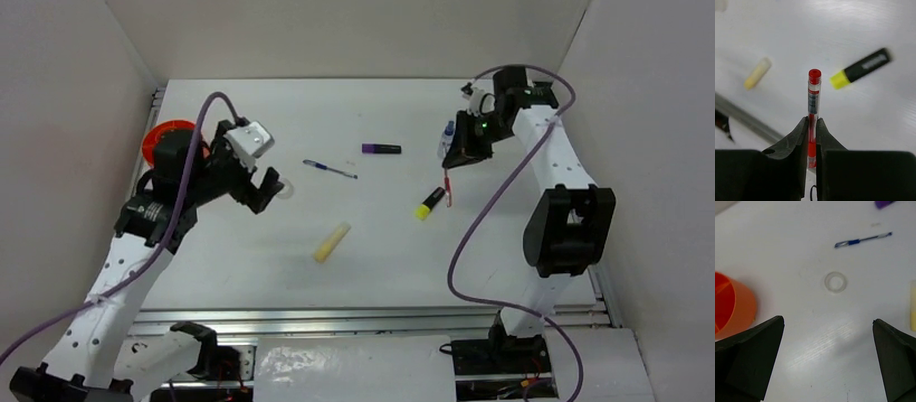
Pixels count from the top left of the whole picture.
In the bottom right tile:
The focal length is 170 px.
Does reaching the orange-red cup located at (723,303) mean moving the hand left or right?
left

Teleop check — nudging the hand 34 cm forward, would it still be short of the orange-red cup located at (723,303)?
no

